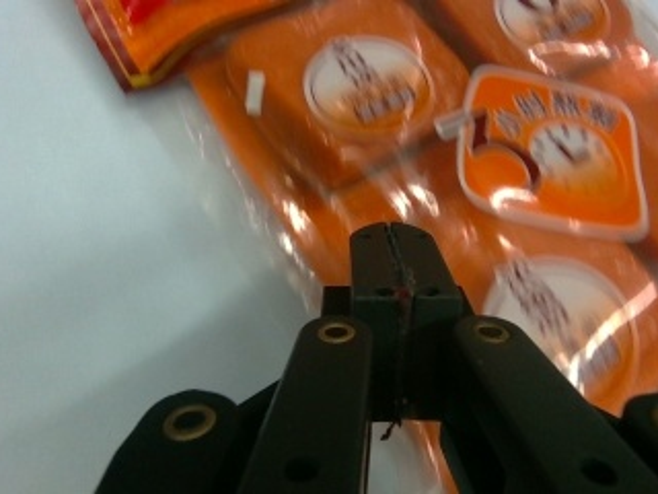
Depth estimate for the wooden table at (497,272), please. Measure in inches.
I don't see a wooden table.
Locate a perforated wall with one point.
I don't see the perforated wall anywhere in the frame.
Find an orange snack pack. Give the pixel, then the depth in inches.
(527,175), 4.2 inches
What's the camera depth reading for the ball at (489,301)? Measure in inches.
There isn't a ball in this view.
From the camera, how far is the spot at pixel (237,291)? Measure in inches.
approximately 4.8 inches
